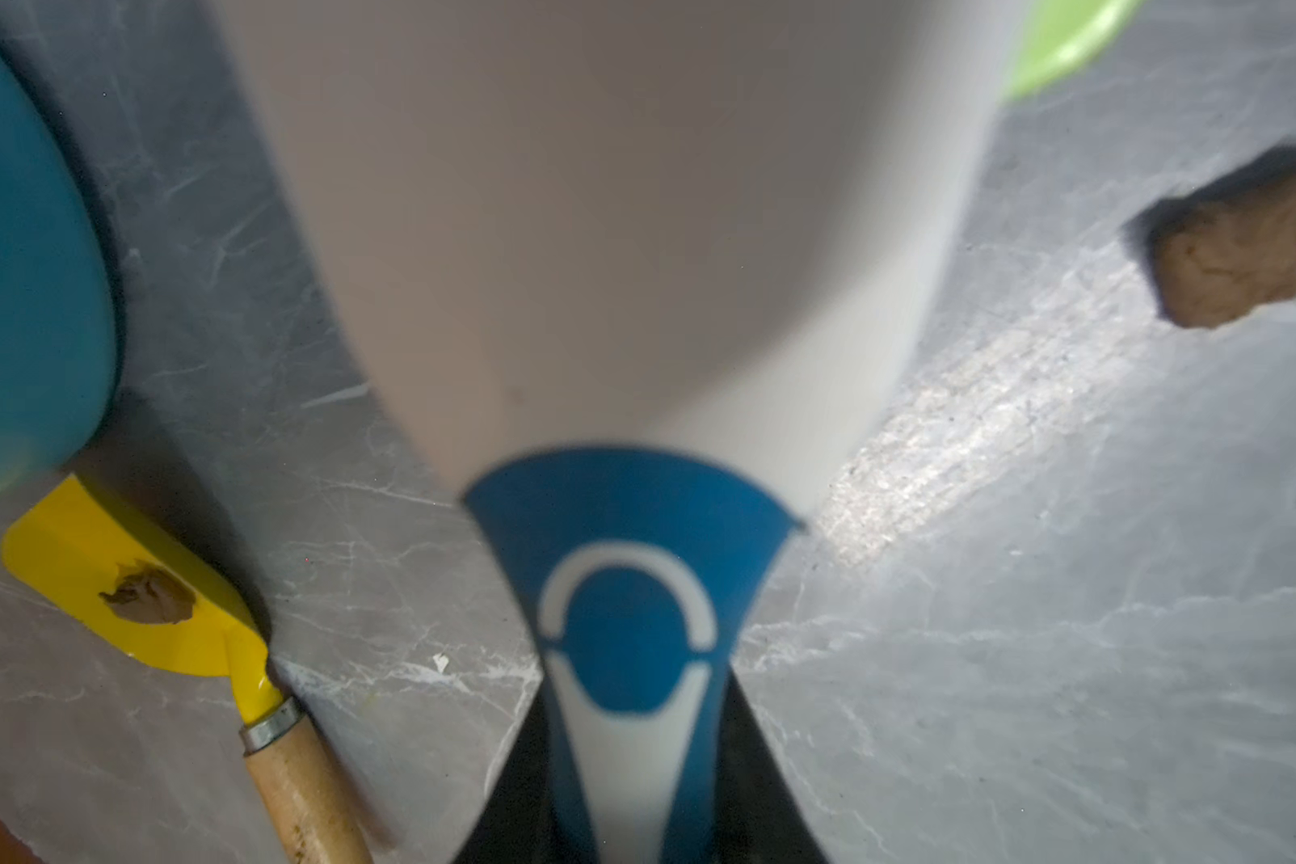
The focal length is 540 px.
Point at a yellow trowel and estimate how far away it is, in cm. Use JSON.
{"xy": [86, 549], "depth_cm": 18.5}
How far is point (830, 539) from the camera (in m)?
0.131
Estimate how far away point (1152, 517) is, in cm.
11.1
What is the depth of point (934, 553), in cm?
12.5
